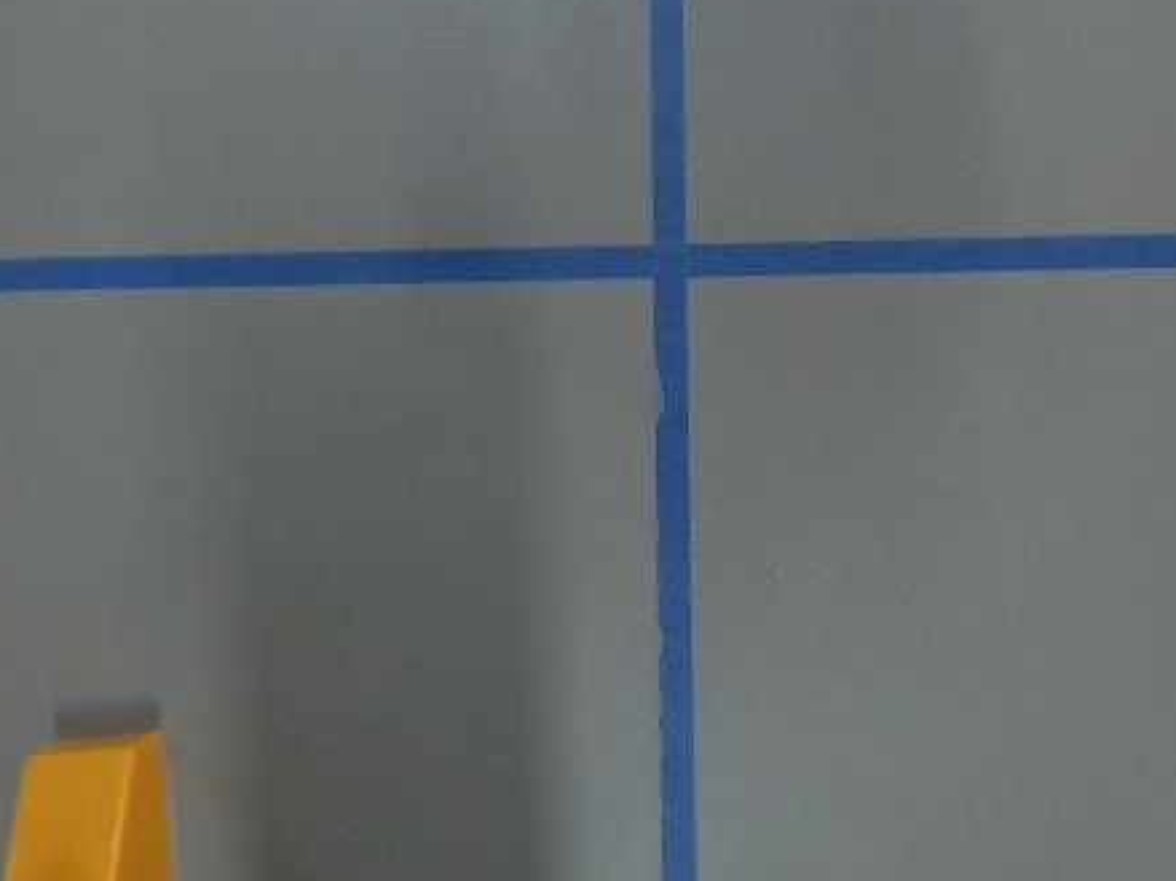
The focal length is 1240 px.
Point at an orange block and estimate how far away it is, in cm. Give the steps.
Position in the image: (87, 863)
Endpoints: (9, 847), (172, 847)
Size in the image = 172 - 9 = 163 px
Real size ~ 4.5 cm
Distance = focal length * real size / size in the image = 1240 * 4.5 / 163 = 34.2 cm
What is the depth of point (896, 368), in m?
0.36
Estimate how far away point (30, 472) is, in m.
0.37
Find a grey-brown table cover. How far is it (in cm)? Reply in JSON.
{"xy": [1099, 646], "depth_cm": 35.6}
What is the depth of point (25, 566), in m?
0.37
